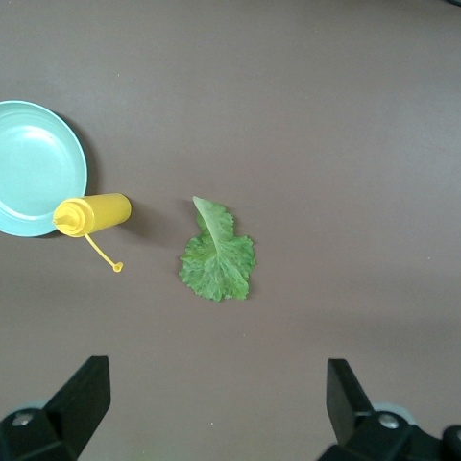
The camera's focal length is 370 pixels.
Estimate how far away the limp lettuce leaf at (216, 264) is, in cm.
58.3
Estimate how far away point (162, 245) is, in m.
0.583
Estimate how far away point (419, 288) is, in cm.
58.1
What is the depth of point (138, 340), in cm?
61.0
